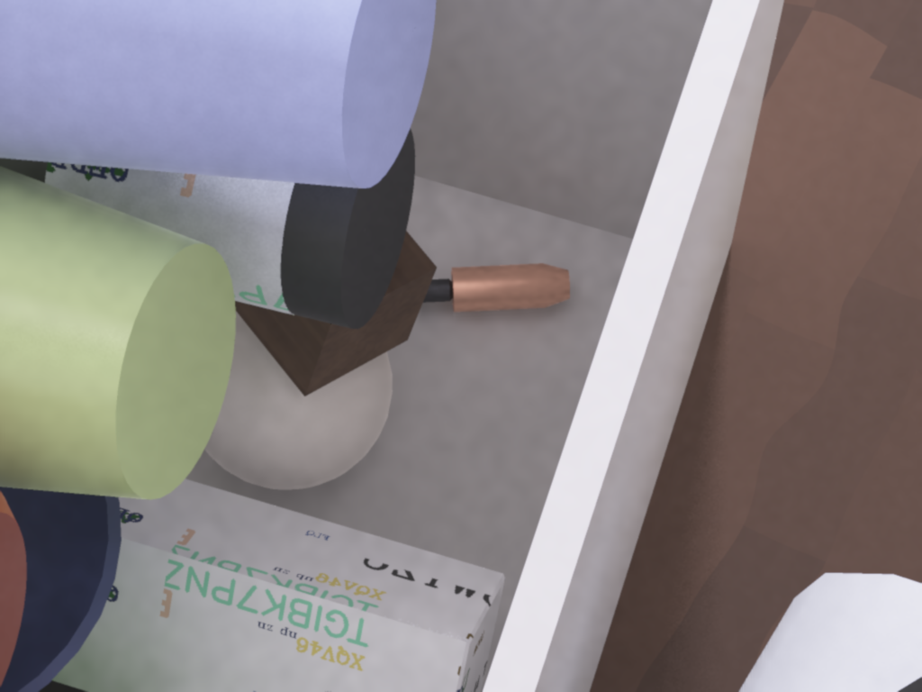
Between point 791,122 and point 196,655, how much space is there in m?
0.248

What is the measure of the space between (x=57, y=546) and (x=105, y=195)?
85mm

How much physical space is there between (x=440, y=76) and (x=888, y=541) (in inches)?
6.88

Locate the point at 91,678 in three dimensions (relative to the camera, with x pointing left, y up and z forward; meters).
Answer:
(0.093, -0.084, 0.753)

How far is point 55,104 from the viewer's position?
0.624 m

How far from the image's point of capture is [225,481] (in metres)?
0.810

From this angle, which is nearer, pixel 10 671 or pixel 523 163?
pixel 10 671

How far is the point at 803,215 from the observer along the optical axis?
0.852 m

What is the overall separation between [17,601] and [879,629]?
0.185 metres

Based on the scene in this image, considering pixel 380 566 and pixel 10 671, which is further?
pixel 380 566

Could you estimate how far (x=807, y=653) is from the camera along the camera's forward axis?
2.148 ft

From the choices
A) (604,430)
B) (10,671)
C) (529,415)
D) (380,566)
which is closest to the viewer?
(604,430)

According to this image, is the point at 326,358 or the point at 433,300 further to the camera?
the point at 433,300

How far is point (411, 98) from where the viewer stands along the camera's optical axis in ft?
2.145

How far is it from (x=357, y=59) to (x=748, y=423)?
0.816 feet

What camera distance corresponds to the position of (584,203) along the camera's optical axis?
2.738ft

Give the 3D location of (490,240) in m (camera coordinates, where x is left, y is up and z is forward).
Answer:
(-0.008, 0.030, 0.843)

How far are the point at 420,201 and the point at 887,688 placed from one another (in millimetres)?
263

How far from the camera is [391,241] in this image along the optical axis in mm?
721

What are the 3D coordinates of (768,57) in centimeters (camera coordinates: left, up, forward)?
(-7.6, 7.2, 73.9)

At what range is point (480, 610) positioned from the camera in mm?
733

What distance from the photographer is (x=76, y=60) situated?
0.616 metres

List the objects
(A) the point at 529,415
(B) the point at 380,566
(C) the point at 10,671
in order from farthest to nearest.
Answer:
(A) the point at 529,415 → (B) the point at 380,566 → (C) the point at 10,671
